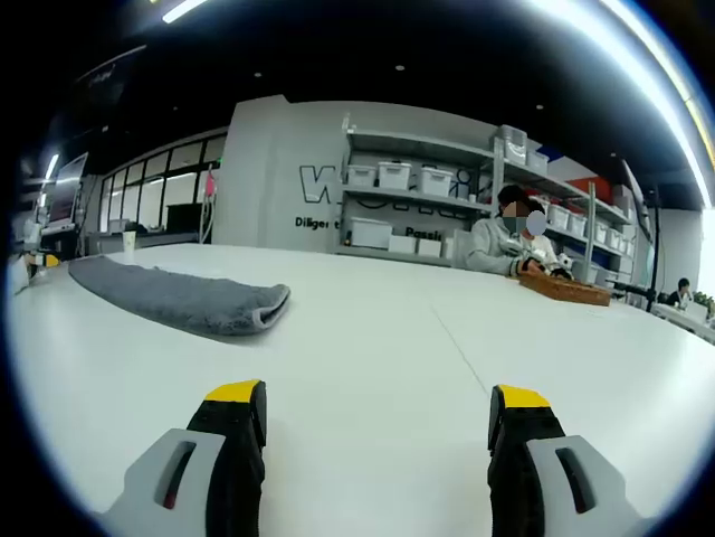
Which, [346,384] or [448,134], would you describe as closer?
[346,384]

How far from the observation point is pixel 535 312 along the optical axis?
41.7 cm

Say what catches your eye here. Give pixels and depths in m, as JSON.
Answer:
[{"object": "wooden tray", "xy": [563, 289], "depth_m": 0.561}, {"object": "person", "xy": [499, 242], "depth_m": 1.223}, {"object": "towel", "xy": [179, 297], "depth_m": 0.246}]

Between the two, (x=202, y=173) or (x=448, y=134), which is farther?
(x=202, y=173)

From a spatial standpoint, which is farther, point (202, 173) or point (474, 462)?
point (202, 173)

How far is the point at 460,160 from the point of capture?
2.254 m

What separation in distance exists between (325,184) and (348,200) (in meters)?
0.344

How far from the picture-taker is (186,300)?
0.783ft

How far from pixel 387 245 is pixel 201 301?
7.056ft

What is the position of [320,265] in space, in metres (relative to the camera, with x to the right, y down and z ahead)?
(-0.154, -0.040, 0.715)

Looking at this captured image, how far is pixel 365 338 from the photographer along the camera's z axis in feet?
0.834

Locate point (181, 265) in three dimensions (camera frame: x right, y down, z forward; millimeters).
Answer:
(-498, -34, 478)

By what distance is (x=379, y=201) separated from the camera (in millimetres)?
2596

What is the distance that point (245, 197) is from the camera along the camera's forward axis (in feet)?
8.125

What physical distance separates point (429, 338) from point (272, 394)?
19.0 centimetres

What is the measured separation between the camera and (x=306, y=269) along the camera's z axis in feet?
2.044

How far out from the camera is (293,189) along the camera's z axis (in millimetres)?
2580

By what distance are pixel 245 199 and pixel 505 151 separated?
2.997 m
